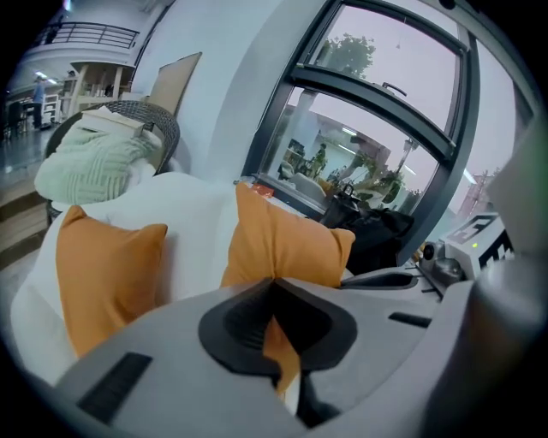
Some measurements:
What depth would a depth sensor at the camera report for the spot at (209, 168) (millimeters)?
472mm

I need to know which of the spot at (316, 101) and the spot at (213, 233) is farther from the camera.
The spot at (316, 101)

How much farther from the camera is the spot at (352, 169) than the spot at (206, 177) (millimeters)?
195mm

So how far is the spot at (206, 177) from the spot at (316, 101) (millimeters)?
718mm

Camera-to-spot at (186, 146) range (millimeters)?
486mm

Give me the range from the camera to the spot at (300, 208). [millimeters]
650mm

